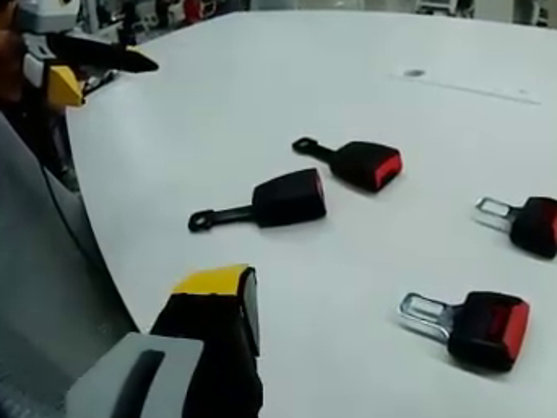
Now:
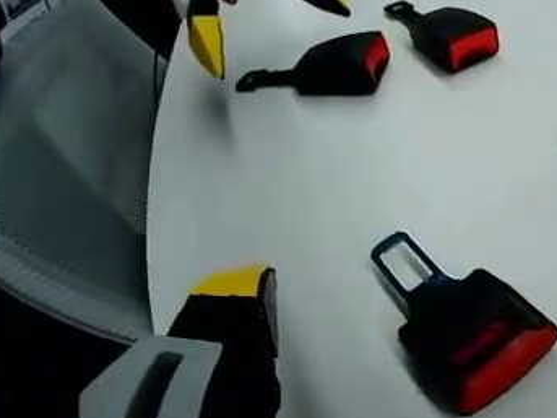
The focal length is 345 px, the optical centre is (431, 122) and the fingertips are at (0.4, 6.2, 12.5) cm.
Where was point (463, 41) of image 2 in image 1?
[381, 167]
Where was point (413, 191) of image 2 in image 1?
[394, 270]
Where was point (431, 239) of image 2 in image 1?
[427, 290]
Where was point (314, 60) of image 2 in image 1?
[269, 200]
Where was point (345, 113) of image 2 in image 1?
[309, 234]
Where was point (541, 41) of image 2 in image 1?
[426, 154]
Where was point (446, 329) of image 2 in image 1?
[470, 331]
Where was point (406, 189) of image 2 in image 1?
[385, 267]
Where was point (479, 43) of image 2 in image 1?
[391, 166]
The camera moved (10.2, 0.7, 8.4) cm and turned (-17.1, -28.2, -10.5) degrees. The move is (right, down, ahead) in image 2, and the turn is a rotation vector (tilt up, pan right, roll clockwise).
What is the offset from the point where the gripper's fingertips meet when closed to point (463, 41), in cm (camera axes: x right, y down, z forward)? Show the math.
Same point in image 1: (381, 167)
Lens distortion: small
Corrected for the turn = (381, 167) rotated by (17.1, 28.2, 10.5) degrees = (559, 67)
Parallax in x = 559 − 463 = 96 px
Pixels from centre = 559 − 431 = 128 px
Depth = (focal length × move right − pixels from centre × move ahead) ÷ parallax = (345 × 10.2 − 128 × 8.4) ÷ 96 = (3519 − 1075.2) ÷ 96 = 2443.8 ÷ 96 = 25.5 cm
Right of the camera = (x − centre x) × depth ÷ focal length = (463 − 431) × 25.5 ÷ 345 = 2.4 cm
Down from the camera = (y − centre y) × depth ÷ focal length = (41 − 122) × 25.5 ÷ 345 = -6.0 cm
From the fingertips = (right, down, depth) − fingertips = (2.4, -6.0, 25.5) − (0.4, 6.2, 12.5) = (2.0, -12.2, 13.0) cm
Would the fingertips close on that exact spot? no
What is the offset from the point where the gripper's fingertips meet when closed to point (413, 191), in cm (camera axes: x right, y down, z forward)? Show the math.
Same point in image 1: (394, 270)
Lens distortion: small
Corrected for the turn = (394, 270) rotated by (17.1, 28.2, 10.5) degrees = (550, 169)
Parallax in x = 550 − 413 = 137 px
Pixels from centre = 550 − 431 = 119 px
Depth = (focal length × move right − pixels from centre × move ahead) ÷ parallax = (345 × 10.2 − 119 × 8.4) ÷ 137 = (3519 − 999.6) ÷ 137 = 2519.4 ÷ 137 = 18.4 cm
Right of the camera = (x − centre x) × depth ÷ focal length = (413 − 431) × 18.4 ÷ 345 = -1.0 cm
Down from the camera = (y − centre y) × depth ÷ focal length = (191 − 122) × 18.4 ÷ 345 = 3.7 cm
From the fingertips = (right, down, depth) − fingertips = (-1.0, 3.7, 18.4) − (0.4, 6.2, 12.5) = (-1.4, -2.5, 5.9) cm
Would the fingertips close on that exact spot? no
